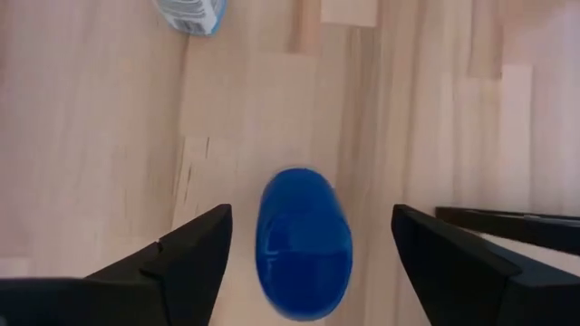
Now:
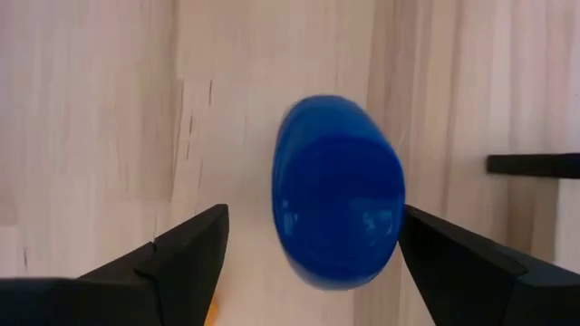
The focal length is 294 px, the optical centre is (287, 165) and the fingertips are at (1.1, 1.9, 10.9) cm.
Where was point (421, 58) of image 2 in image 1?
[382, 126]
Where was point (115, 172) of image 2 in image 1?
[121, 212]
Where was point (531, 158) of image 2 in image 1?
[469, 211]
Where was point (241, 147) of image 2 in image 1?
[231, 195]
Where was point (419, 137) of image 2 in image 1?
[380, 189]
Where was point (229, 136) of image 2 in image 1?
[222, 185]
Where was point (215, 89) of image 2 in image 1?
[211, 145]
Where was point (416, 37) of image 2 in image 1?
[378, 109]
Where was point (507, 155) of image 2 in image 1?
[451, 207]
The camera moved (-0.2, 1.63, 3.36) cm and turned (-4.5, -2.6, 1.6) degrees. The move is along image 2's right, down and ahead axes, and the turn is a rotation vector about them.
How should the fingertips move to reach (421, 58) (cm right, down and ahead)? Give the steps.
Same point in image 1: (382, 126)
Lens distortion: small
With the camera's turn undone = (382, 126) rotated by (4.5, 2.6, -1.6) degrees = (397, 98)
Disparity in y = 98 - 58 = 40 px
Pixels from centre = 98 - 165 = -67 px
Depth = (focal length * move down - pixels from centre * move ahead) / disparity = (294 * 1.63 - (-67) * 3.36) / 40 = (479.22 - (-225.12)) / 40 = 704.34 / 40 = 17.6 cm
Right of the camera ~ 8.2 cm
Down from the camera ~ -6.5 cm
From the fingertips = (right, down, depth) - fingertips = (8.2, -6.5, 17.6) - (1.1, 1.9, 10.9) = (7.1, -8.4, 6.7) cm
Between the fingers? no
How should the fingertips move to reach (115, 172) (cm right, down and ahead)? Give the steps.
Same point in image 1: (121, 212)
Lens distortion: small
With the camera's turn undone = (121, 212) rotated by (4.5, 2.6, -1.6) degrees = (141, 192)
Disparity in x = 141 - 115 = 26 px
Pixels from centre = 141 - 287 = -146 px
Depth = (focal length * move right - pixels from centre * move ahead) / disparity = (294 * (-0.2) - (-146) * 3.36) / 26 = (-58.8 - (-490.56)) / 26 = 431.76 / 26 = 16.6 cm
Right of the camera = (x - centre x) * depth / focal length = (115 - 287) * 16.6 / 294 = -9.7 cm
Down from the camera = (y - centre y) * depth / focal length = (172 - 165) * 16.6 / 294 = 0.4 cm
From the fingertips = (right, down, depth) - fingertips = (-9.7, 0.4, 16.6) - (1.1, 1.9, 10.9) = (-10.8, -1.5, 5.7) cm
Between the fingers? no
